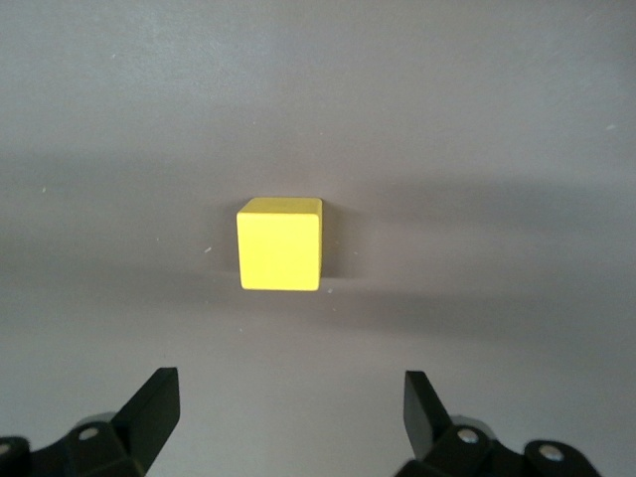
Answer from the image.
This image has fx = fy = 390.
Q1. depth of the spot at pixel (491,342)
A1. 0.296 meters

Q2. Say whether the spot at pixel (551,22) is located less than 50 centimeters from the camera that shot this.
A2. yes

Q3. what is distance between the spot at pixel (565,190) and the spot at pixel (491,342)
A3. 0.124 meters

